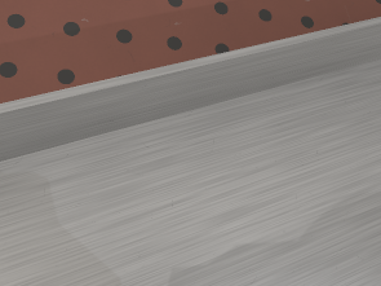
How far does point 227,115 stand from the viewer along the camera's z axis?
13.2 cm

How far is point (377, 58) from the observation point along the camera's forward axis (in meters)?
0.160

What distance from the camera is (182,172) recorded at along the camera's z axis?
0.119m

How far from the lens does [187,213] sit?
0.116m

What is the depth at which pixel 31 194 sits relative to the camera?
0.102 meters

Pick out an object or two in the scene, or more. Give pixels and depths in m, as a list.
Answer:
- tray (177, 213): 0.114 m

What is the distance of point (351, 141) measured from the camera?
0.145 meters

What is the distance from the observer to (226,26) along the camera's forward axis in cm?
14.8

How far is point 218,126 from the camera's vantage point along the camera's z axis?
5.09 inches
